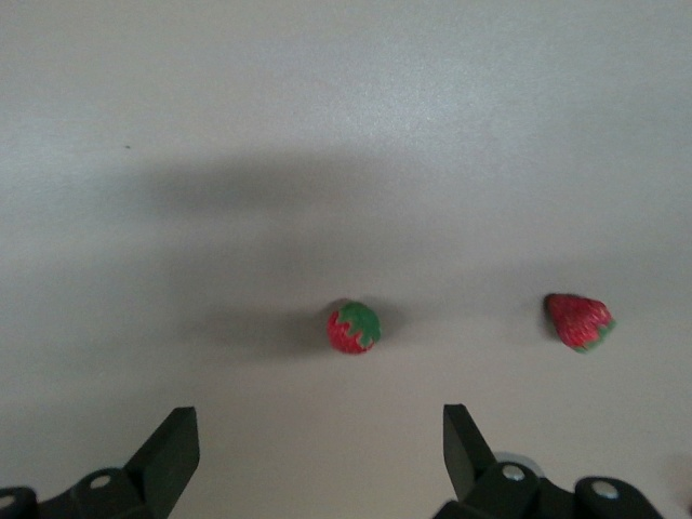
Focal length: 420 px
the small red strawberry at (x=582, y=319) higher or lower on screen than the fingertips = higher
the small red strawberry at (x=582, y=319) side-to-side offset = 0.148 meters to the right
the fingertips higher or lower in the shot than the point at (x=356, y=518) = higher
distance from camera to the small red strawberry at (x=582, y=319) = 0.244 meters
